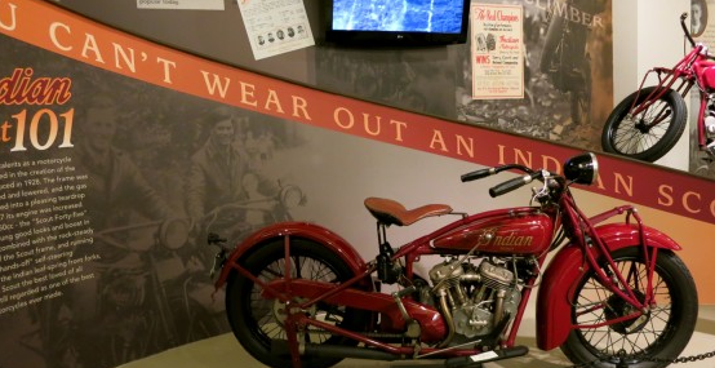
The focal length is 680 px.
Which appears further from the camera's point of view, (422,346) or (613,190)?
(613,190)

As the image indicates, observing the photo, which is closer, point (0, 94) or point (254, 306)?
point (0, 94)

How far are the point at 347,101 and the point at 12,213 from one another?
6.36ft

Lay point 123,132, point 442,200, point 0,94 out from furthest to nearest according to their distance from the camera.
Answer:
point 442,200, point 123,132, point 0,94

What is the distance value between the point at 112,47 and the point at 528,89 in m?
2.98

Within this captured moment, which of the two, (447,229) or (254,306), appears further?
(254,306)

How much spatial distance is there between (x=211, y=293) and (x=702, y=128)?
11.3 ft

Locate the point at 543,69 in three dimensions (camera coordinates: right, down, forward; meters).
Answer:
(1.41, -0.87, 5.10)

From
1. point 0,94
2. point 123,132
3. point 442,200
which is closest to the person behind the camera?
point 0,94

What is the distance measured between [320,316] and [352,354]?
29.6 inches

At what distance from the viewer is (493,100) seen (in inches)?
193

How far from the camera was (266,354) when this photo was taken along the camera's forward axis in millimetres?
3469

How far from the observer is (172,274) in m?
3.91

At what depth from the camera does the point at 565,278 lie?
10.7ft

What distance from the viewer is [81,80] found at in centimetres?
344

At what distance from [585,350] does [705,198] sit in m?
1.36

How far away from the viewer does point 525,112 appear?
5.06 m

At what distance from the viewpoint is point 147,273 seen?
12.5ft

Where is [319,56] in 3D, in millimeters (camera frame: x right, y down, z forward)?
(-243, -816, 4316)

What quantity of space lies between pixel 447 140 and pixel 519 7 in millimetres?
1432

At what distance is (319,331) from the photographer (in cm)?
335

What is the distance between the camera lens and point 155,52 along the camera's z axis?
12.1ft

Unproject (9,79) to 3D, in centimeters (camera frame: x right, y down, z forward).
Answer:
(-159, -48, 310)
